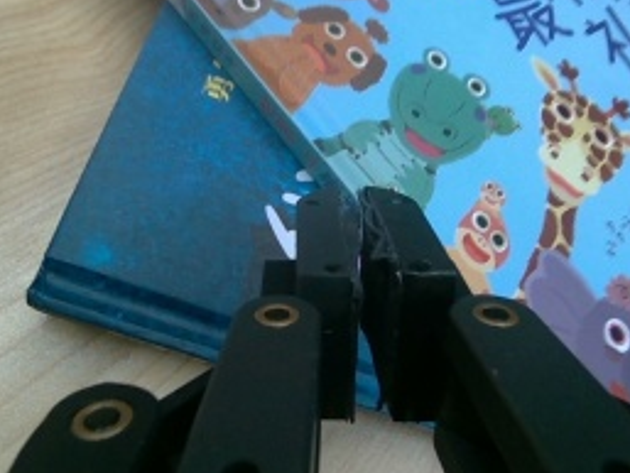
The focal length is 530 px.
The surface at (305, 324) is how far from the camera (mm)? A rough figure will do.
Maybe 70 mm.
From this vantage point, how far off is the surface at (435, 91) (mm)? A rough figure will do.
Close to 152 mm.
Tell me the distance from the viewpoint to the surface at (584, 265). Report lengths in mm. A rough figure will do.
151 mm.
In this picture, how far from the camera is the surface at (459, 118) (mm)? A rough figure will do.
About 152 mm from the camera.
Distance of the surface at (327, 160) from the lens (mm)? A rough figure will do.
The surface at (327, 160) sits about 133 mm away.
